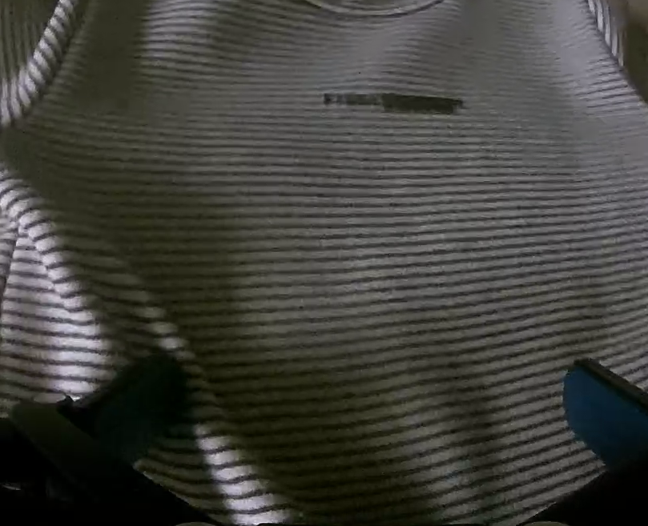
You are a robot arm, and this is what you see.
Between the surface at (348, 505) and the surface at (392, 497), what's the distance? 1.2 centimetres
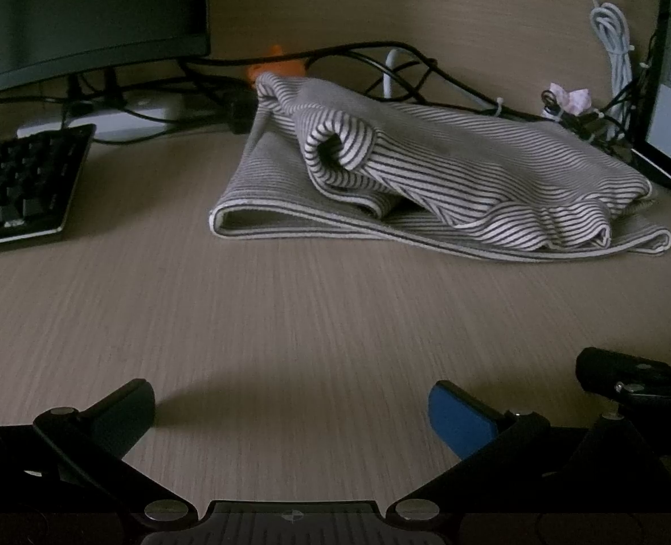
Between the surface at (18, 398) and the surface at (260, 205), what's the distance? 14.6 centimetres
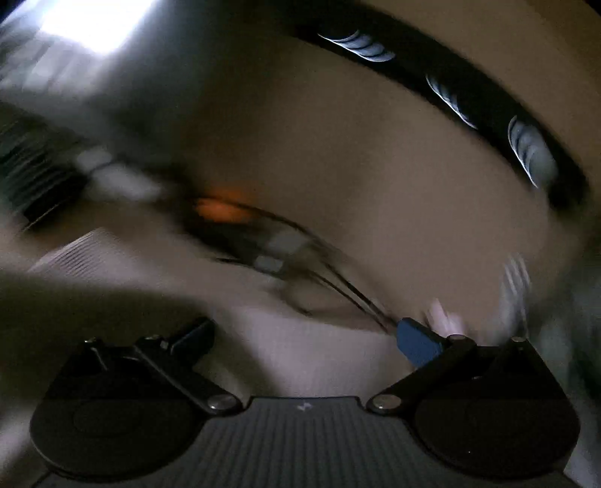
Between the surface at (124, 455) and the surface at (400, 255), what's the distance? 36.5 centimetres
